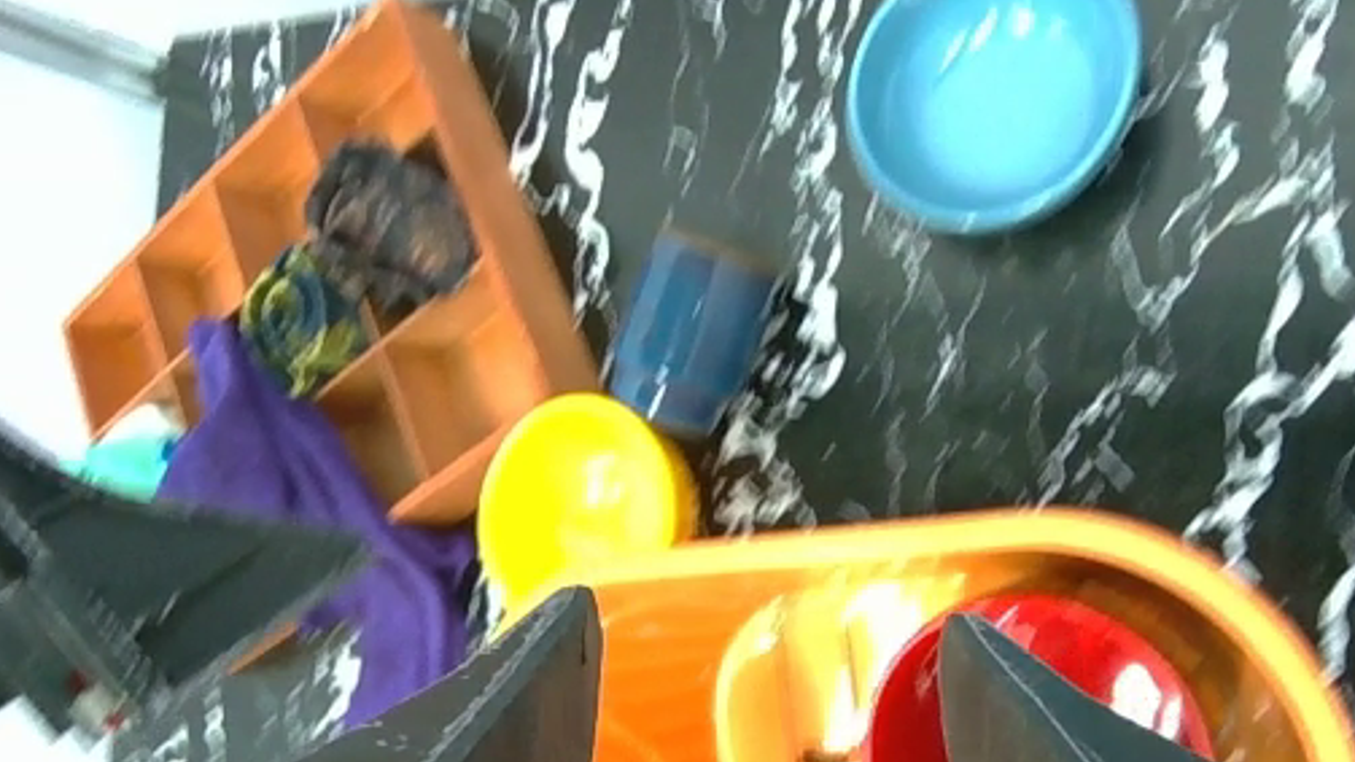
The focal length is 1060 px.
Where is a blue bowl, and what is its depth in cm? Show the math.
Location: (995, 76)
Edge pixels: (849, 79), (1140, 79)
Size in the image = 1140 - 849 = 291 px
Real size: about 11.8 cm
Distance from the camera = focal length * real size / size in the image = 1060 * 11.8 / 291 = 43.0 cm
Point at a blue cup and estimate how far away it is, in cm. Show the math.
Location: (690, 335)
Edge pixels: (655, 423), (726, 248)
Size in the image = sqrt((726 - 655)^2 + (423 - 248)^2) = 189 px
Real size: about 8.2 cm
Distance from the camera = focal length * real size / size in the image = 1060 * 8.2 / 189 = 46.0 cm
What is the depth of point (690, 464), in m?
0.525
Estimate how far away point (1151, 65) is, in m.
0.427
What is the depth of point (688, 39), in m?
0.532
